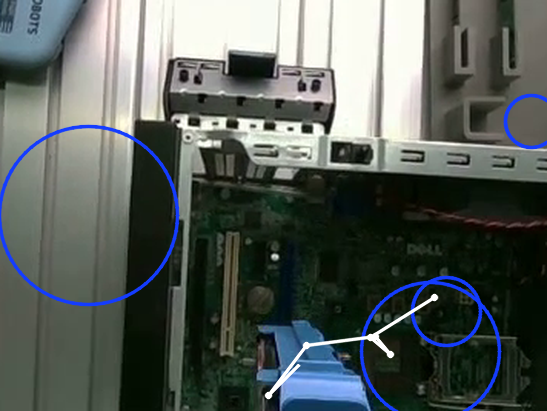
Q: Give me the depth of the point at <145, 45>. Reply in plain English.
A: 461 millimeters, roughly.
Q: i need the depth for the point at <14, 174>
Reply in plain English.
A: 446 millimeters from the camera.
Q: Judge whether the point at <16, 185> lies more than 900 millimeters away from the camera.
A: No
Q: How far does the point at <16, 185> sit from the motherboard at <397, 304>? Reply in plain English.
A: 290 millimeters or so.
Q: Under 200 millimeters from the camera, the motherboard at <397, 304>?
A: No
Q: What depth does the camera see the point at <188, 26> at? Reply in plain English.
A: 465 millimeters from the camera.
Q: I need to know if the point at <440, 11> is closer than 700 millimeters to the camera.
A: Yes
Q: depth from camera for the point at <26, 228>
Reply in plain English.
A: It's 443 millimeters away.
